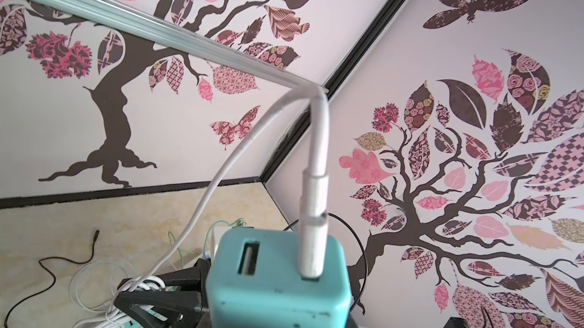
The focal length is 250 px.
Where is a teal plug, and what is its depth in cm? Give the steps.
Pixel: (278, 314)
Edge pixels: (208, 298), (348, 313)
Apparent size = √((348 - 208)² + (313 - 298)²) = 141 px
Physical size ≈ 3.8 cm
Depth = focal length · physical size / apparent size = 250 · 3.8 / 141 = 6.7 cm
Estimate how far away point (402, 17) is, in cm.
73.7
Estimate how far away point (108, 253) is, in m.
0.550
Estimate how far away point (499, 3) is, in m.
0.599
